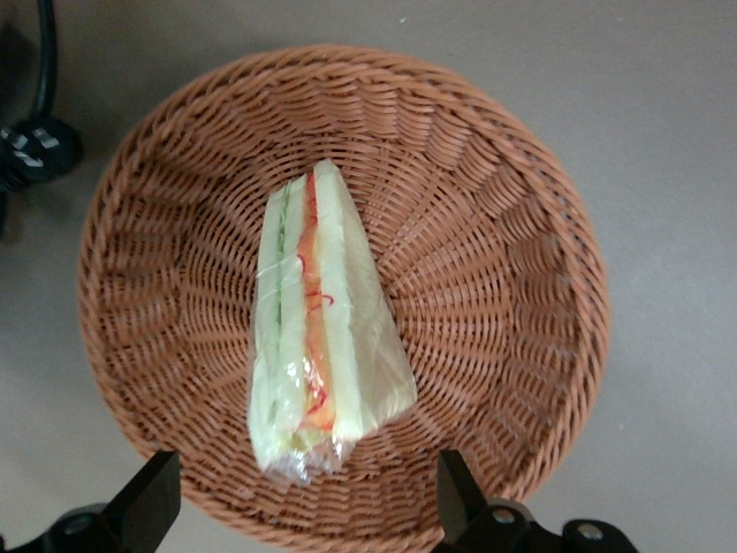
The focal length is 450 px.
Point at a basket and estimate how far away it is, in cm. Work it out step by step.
Location: (485, 248)
Edges: (80, 298), (606, 298)
Size in the image = 606 - 80 = 526 px
Actual size ≈ 26.8 cm
Distance from the camera = focal length * actual size / size in the image = 450 * 26.8 / 526 = 22.9 cm
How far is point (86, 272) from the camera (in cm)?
23.1
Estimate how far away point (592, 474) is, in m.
0.293
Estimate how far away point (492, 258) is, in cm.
25.6
